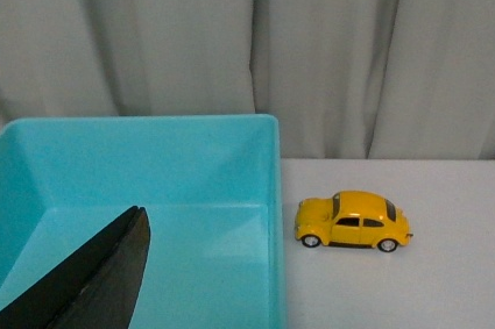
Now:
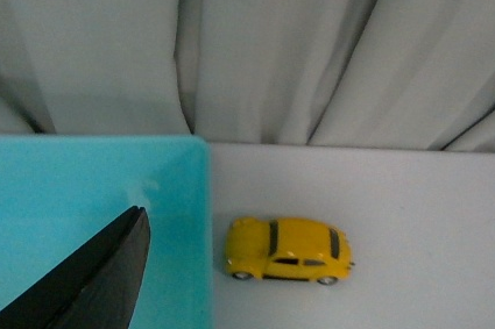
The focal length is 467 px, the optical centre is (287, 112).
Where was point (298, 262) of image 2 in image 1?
[359, 222]
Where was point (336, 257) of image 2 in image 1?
[393, 219]
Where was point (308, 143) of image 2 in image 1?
[367, 155]
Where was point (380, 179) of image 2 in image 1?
[434, 181]
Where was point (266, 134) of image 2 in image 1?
[328, 146]
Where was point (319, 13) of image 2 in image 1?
[354, 15]
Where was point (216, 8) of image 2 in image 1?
[278, 16]
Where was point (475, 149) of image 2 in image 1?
out of view
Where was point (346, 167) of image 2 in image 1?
[402, 173]
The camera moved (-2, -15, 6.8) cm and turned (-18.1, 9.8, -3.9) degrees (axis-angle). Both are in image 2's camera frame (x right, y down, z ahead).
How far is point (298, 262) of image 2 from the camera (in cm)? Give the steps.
Match in image 1: (359, 222)
Lens distortion: small
With the camera's turn undone = (359, 222) rotated by (18.1, -9.8, 3.9) degrees = (275, 74)
Shift in y = 74 - 262 = -188 px
Pixels from centre = 74 - 112 = -38 px
Depth = (focal length * move down - pixels from centre * move ahead) / shift = (467 * (-15) - (-38) * 6.8) / (-188) = (-7005 - (-258.4)) / (-188) = -6746.6 / (-188) = 35.9 cm
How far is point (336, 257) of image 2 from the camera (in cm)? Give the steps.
Match in image 1: (393, 219)
Lens distortion: small
With the camera's turn undone = (393, 219) rotated by (18.1, -9.8, 3.9) degrees = (307, 73)
Shift in y = 73 - 257 = -184 px
Pixels from centre = 73 - 112 = -39 px
Depth = (focal length * move down - pixels from centre * move ahead) / shift = (467 * (-15) - (-39) * 6.8) / (-184) = (-7005 - (-265.2)) / (-184) = -6739.8 / (-184) = 36.6 cm
